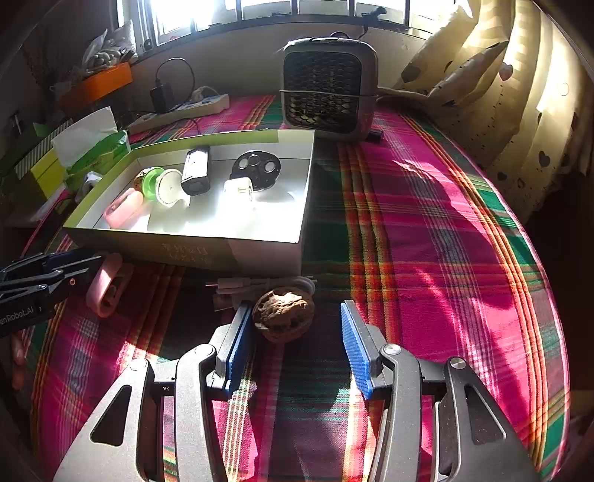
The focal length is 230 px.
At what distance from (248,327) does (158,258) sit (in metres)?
0.092

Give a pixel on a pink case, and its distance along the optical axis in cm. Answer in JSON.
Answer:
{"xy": [123, 210], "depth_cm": 17.8}

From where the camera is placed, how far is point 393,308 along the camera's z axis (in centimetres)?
12.6

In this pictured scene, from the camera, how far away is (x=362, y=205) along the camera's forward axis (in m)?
0.182

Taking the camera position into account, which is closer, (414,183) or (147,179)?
(147,179)

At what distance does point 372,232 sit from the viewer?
6.44 inches

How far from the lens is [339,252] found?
0.154 meters

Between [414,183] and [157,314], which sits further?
[414,183]

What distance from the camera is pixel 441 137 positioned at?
0.973 feet

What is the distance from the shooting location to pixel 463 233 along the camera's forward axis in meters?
0.160

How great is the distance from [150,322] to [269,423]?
0.098 meters

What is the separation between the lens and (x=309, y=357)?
0.111 m

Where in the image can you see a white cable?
(260, 284)

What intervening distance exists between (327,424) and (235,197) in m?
0.155

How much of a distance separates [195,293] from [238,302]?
0.116 ft

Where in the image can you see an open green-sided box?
(302,207)

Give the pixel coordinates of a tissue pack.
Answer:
(91, 142)

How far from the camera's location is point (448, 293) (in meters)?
0.128

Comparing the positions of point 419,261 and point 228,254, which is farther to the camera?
point 419,261

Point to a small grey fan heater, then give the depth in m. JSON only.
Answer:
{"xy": [329, 87], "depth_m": 0.202}

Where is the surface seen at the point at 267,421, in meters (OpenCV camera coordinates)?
(-0.014, 0.086, 0.090)

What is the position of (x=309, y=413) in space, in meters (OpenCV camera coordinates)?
(0.007, 0.082, 0.092)

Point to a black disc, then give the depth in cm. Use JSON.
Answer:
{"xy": [256, 167], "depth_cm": 19.1}
